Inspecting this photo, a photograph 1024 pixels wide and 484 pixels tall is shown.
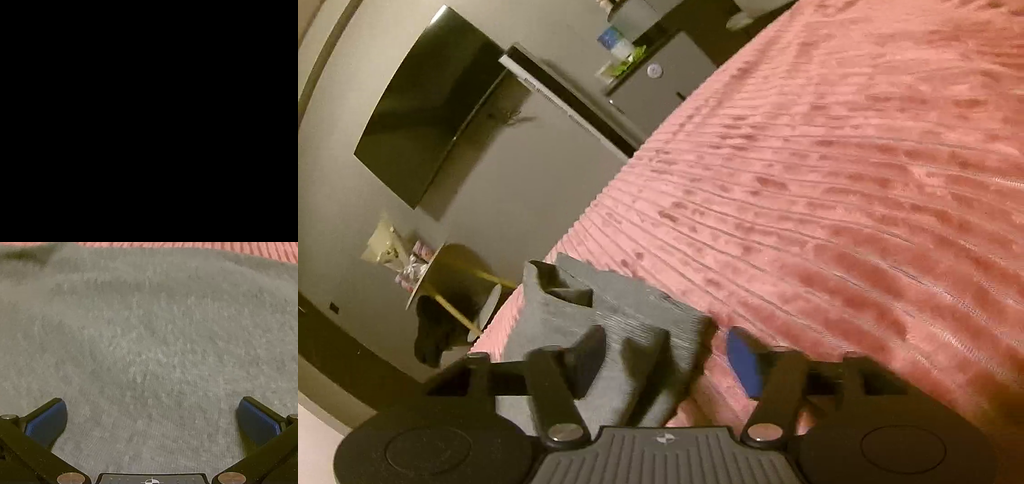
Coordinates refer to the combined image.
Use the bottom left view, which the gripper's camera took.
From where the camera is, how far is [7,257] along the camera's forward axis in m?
0.257

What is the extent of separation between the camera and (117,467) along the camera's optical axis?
132 millimetres

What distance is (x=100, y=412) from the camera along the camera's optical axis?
0.511 ft

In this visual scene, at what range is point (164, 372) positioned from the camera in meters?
0.174

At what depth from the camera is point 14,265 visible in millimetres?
255

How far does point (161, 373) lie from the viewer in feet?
0.568

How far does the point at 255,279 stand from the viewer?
0.800 feet

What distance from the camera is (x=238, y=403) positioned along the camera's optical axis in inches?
6.23

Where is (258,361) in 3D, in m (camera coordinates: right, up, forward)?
(0.077, 0.000, 0.182)

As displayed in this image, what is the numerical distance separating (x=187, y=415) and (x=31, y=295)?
0.172 metres

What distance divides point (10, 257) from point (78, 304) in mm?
121

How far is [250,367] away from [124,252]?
18.0cm

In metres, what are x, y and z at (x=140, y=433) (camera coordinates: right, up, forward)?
(-0.005, -0.039, 0.147)

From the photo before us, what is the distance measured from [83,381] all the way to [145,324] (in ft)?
0.215

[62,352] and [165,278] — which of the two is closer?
[62,352]

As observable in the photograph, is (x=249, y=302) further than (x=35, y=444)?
Yes

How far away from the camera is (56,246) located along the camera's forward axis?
277mm

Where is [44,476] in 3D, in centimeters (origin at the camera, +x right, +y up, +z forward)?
(-2.8, -3.1, 6.5)

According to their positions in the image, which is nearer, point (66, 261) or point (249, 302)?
point (249, 302)

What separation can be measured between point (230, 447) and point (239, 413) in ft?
0.063

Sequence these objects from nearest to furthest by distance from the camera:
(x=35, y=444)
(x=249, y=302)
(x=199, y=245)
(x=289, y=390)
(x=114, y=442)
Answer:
(x=35, y=444) → (x=114, y=442) → (x=289, y=390) → (x=249, y=302) → (x=199, y=245)

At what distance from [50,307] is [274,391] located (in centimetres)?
18.4

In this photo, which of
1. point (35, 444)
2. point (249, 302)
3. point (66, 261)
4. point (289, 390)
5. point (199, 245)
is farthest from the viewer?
point (199, 245)
